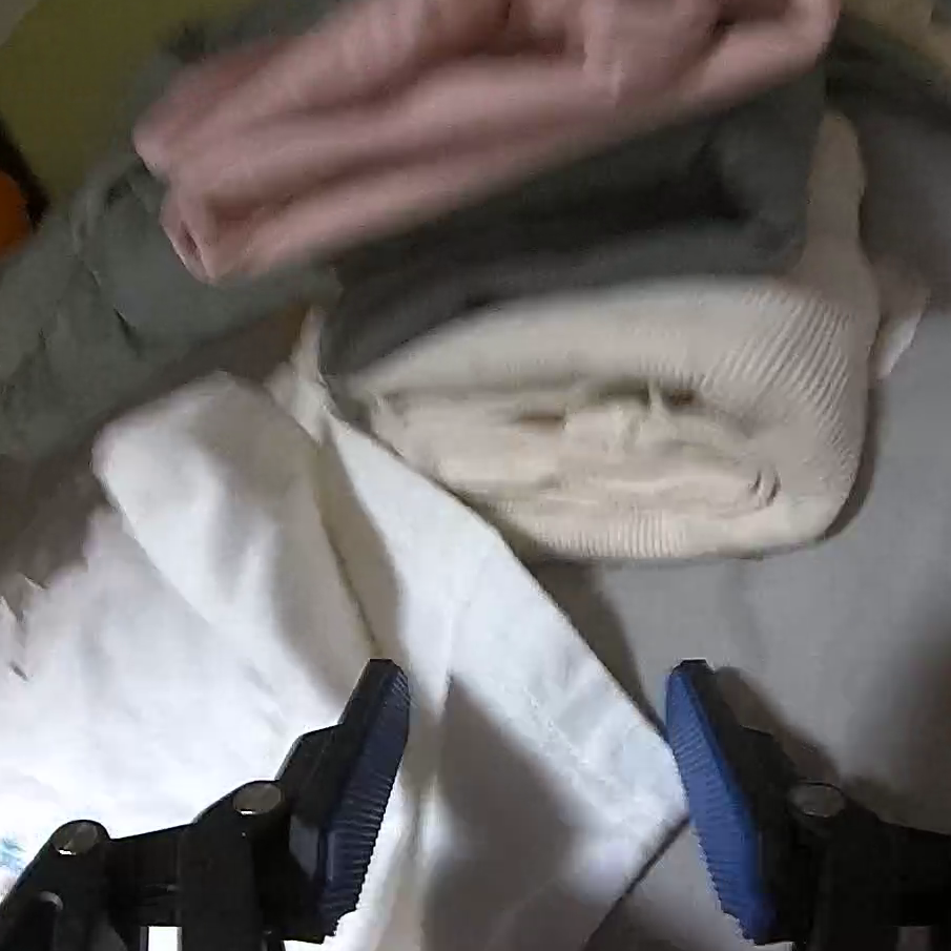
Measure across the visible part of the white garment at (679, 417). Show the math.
Actual size ≈ 6.7 cm
Edges: (610, 289), (753, 552)
Size in the image = √((753 - 610)² + (552 - 289)²) = 299 px
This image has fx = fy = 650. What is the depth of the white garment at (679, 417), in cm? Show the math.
Depth = focal length · actual size / size in the image = 650 · 6.7 / 299 = 14.6 cm
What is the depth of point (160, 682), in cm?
20.8
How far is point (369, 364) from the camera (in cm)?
18.5
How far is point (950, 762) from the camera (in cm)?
9.3
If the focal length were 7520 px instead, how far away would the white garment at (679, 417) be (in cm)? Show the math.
Depth = focal length · actual size / size in the image = 7520 · 6.7 / 299 = 168.5 cm
